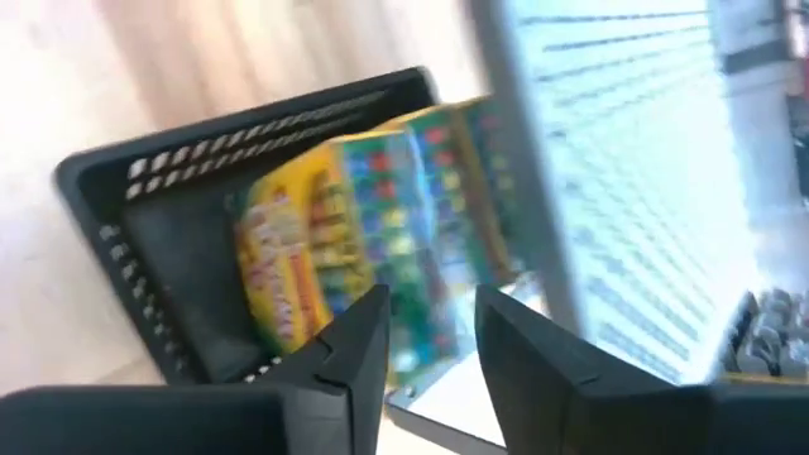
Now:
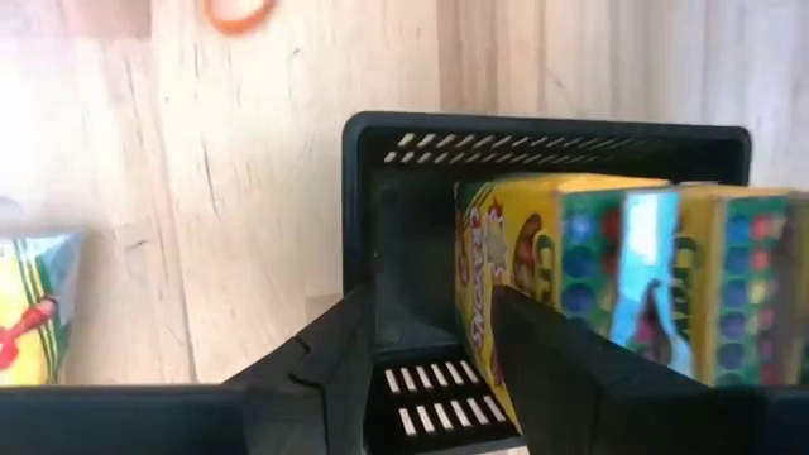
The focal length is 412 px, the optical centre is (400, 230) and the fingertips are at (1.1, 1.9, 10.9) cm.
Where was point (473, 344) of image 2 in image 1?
[282, 339]
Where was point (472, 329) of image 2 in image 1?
[276, 325]
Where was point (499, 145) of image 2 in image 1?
[237, 142]
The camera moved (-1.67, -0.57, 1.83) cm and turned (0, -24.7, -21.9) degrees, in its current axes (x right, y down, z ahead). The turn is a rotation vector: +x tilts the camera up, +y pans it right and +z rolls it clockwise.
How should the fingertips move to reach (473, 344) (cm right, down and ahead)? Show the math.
Match in image 1: (282, 339)
Lens distortion: small
With the camera's turn undone = (282, 339) rotated by (0, 24.7, 21.9) degrees = (428, 317)
Parallax in x = 428 - 473 = -45 px
Pixels from centre = 428 - 400 = 28 px
Depth = (focal length · move right - pixels from centre · move ahead) / parallax = (412 · (-1.67) - 28 · 1.83) / (-45) = (-688.04 - 51.24) / (-45) = -739.28 / (-45) = 16.4 cm
Right of the camera = (x - centre x) · depth / focal length = (473 - 400) · 16.4 / 412 = 2.9 cm
Down from the camera = (y - centre y) · depth / focal length = (344 - 230) · 16.4 / 412 = 4.5 cm
Offset = (right, down, depth) - fingertips = (2.9, 4.5, 16.4) - (1.1, 1.9, 10.9) = (1.8, 2.6, 5.5) cm
Between the fingers? no
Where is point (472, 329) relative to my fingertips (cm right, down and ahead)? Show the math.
Match in image 1: (276, 325)
Lens distortion: small
With the camera's turn undone = (276, 325) rotated by (0, 24.7, 21.9) degrees = (428, 303)
Parallax in x = 428 - 472 = -44 px
Pixels from centre = 428 - 400 = 28 px
Depth = (focal length · move right - pixels from centre · move ahead) / parallax = (412 · (-1.67) - 28 · 1.83) / (-44) = (-688.04 - 51.24) / (-44) = -739.28 / (-44) = 16.8 cm
Right of the camera = (x - centre x) · depth / focal length = (472 - 400) · 16.8 / 412 = 2.9 cm
Down from the camera = (y - centre y) · depth / focal length = (329 - 230) · 16.8 / 412 = 4.0 cm
Offset = (right, down, depth) - fingertips = (2.9, 4.0, 16.8) - (1.1, 1.9, 10.9) = (1.8, 2.1, 5.9) cm
Between the fingers? no
